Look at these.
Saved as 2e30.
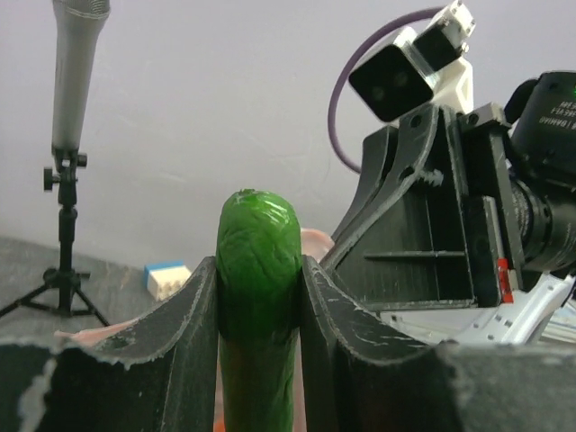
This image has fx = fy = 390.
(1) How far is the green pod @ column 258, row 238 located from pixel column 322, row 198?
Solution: 0.538 meters
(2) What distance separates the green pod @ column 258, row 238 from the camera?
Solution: 0.114 meters
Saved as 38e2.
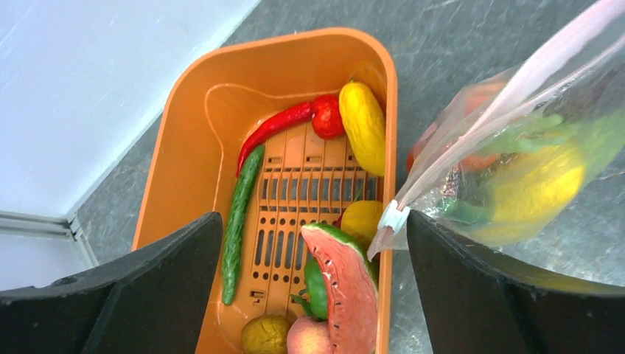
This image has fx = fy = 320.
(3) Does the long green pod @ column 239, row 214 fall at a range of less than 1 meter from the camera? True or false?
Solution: true
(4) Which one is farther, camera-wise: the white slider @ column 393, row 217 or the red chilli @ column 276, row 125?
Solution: the red chilli
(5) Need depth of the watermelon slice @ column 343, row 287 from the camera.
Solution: 0.317 meters
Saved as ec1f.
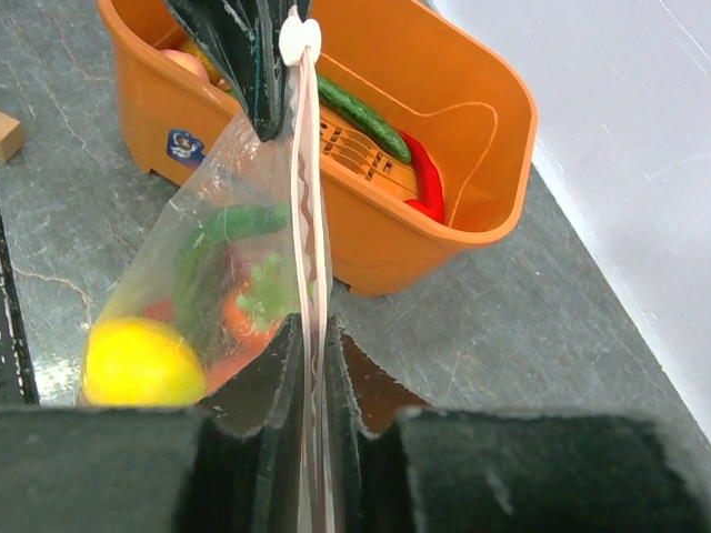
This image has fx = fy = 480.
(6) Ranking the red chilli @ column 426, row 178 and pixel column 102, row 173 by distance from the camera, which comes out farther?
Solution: the red chilli @ column 426, row 178
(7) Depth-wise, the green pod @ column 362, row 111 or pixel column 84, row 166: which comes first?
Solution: pixel column 84, row 166
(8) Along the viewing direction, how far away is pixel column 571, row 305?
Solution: 0.648 meters
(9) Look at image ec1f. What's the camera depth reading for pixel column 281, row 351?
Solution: 0.110 meters
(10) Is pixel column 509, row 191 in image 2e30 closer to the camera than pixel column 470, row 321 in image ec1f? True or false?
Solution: true
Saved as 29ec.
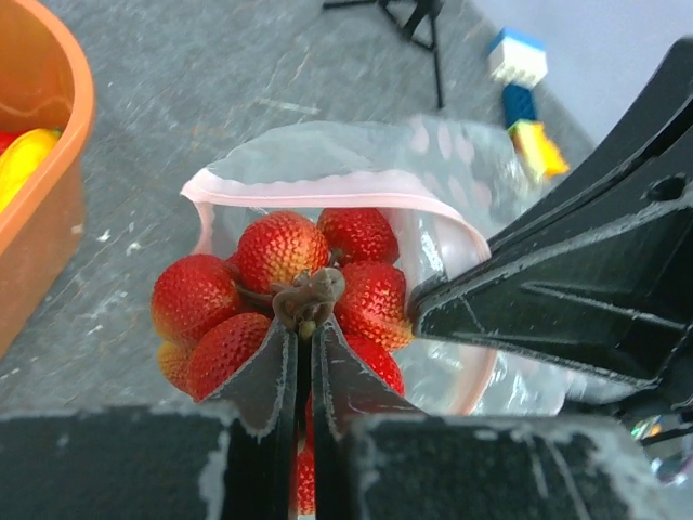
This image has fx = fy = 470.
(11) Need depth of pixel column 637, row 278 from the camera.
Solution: 0.153 meters
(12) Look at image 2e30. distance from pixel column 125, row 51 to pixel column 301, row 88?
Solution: 0.281 meters
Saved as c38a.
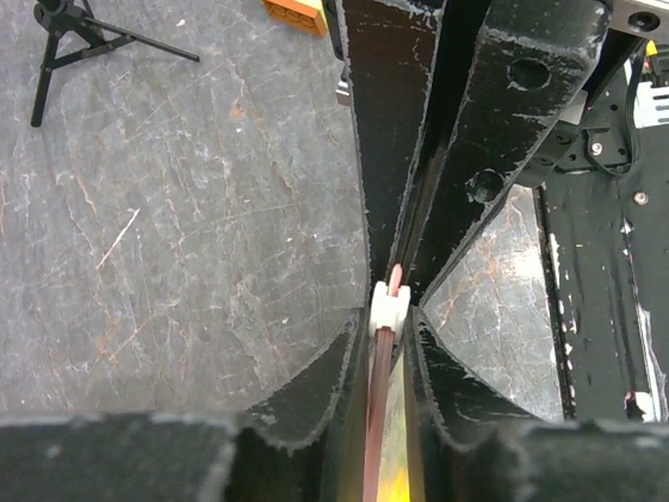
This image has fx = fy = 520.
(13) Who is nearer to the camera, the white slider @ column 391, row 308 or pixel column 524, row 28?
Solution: pixel column 524, row 28
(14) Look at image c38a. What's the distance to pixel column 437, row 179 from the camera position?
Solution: 0.125 meters
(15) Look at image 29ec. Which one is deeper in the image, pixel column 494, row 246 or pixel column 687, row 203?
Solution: pixel column 494, row 246
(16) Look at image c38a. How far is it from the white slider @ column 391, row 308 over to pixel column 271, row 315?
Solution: 0.331 meters
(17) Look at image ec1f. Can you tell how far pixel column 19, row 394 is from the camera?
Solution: 0.337 meters
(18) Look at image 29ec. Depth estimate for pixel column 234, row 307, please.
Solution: 0.160 meters
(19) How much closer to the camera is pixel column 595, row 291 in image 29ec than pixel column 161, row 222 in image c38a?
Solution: 0.358 meters
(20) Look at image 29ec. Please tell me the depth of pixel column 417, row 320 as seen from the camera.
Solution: 0.153 meters
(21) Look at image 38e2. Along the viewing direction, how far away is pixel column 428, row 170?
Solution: 0.144 meters
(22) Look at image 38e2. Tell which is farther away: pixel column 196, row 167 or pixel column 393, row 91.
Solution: pixel column 196, row 167
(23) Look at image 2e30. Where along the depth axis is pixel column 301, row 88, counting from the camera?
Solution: 0.595 meters
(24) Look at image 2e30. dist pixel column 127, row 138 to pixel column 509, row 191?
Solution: 0.594 meters
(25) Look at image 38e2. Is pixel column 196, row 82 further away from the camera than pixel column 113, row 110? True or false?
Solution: false
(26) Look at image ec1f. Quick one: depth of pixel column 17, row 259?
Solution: 0.379 meters
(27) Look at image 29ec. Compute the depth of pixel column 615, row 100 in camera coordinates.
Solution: 0.653 meters
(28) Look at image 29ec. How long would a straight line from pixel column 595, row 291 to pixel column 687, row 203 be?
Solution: 0.036 meters
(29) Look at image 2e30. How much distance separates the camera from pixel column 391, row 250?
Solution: 0.175 meters
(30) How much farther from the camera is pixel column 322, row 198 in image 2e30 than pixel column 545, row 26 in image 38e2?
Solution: 0.229 meters
